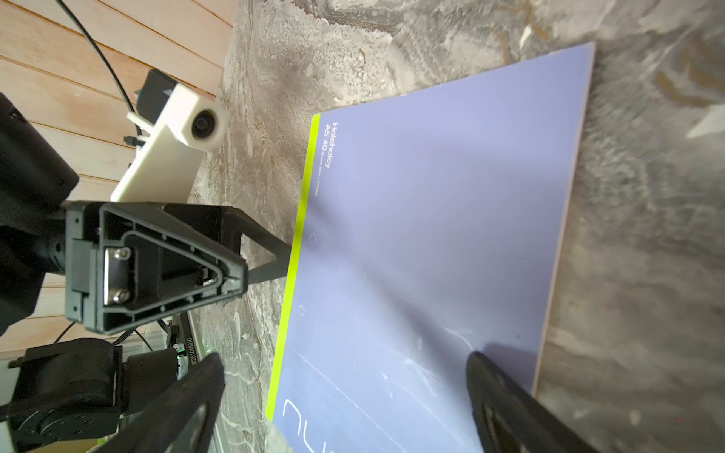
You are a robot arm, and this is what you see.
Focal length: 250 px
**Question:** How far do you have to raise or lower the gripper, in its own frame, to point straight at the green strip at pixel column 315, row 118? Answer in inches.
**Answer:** Up by 2.7 inches.

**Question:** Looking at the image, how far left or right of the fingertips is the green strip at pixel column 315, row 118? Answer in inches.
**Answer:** Left by 1.1 inches.

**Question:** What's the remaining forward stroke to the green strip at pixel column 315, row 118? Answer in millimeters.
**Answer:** 151 millimeters.

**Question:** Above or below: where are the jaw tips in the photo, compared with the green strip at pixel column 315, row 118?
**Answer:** Below.

